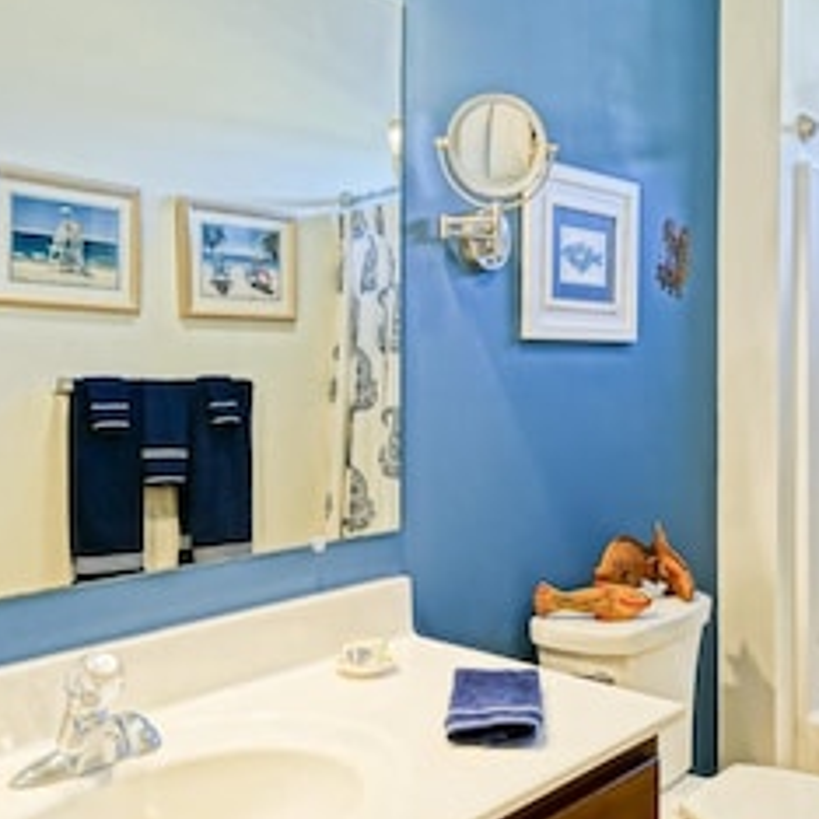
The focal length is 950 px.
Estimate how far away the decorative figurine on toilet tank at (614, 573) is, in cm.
191.2
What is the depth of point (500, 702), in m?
1.140
